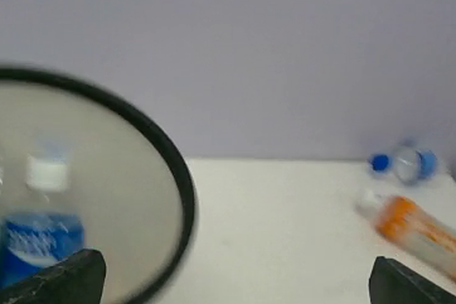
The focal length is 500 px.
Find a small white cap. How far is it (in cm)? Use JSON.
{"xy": [48, 174], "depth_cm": 36.8}
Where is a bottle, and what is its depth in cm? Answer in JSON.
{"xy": [43, 230], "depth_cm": 35.9}
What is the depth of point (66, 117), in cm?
35.5
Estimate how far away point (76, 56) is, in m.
0.515
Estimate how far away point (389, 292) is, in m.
0.127
